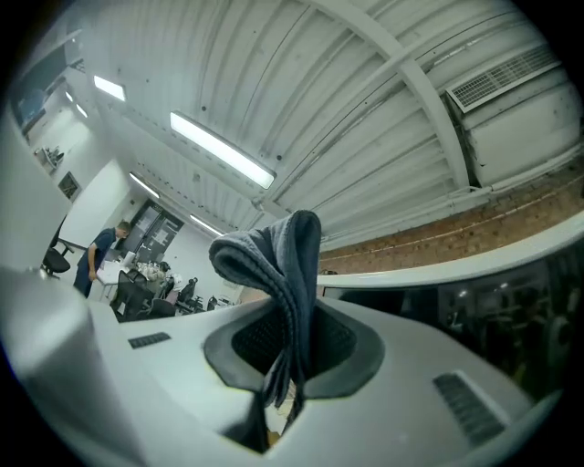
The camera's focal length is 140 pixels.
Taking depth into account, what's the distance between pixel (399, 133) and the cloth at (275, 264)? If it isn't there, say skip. About 132.2 centimeters.
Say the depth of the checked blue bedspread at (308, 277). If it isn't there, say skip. skip
